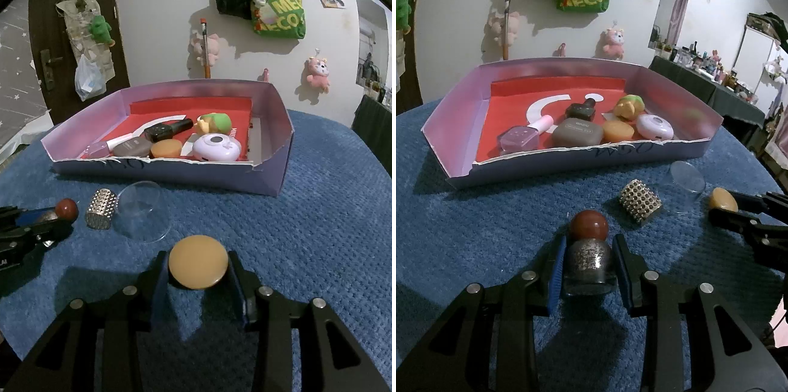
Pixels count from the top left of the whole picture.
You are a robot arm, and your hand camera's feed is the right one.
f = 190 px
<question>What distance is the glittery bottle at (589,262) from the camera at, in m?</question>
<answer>0.095 m.</answer>
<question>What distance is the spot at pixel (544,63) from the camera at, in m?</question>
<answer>0.249 m.</answer>
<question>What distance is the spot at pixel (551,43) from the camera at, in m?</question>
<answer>0.910 m.</answer>
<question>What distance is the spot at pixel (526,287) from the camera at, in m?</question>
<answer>0.067 m.</answer>
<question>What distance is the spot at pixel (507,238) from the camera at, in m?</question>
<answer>0.120 m.</answer>
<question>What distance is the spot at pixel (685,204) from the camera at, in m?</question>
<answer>0.151 m.</answer>
